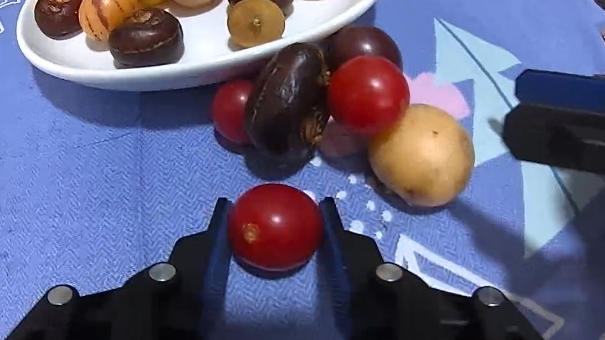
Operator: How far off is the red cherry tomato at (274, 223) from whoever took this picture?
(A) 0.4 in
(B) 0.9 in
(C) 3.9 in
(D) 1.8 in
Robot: (C)
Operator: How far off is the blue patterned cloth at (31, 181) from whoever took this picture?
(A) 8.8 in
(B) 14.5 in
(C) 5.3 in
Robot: (C)
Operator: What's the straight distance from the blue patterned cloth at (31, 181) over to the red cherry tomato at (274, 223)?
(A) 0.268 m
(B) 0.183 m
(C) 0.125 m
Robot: (C)
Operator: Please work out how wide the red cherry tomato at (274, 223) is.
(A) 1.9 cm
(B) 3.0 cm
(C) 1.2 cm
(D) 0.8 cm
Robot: (B)
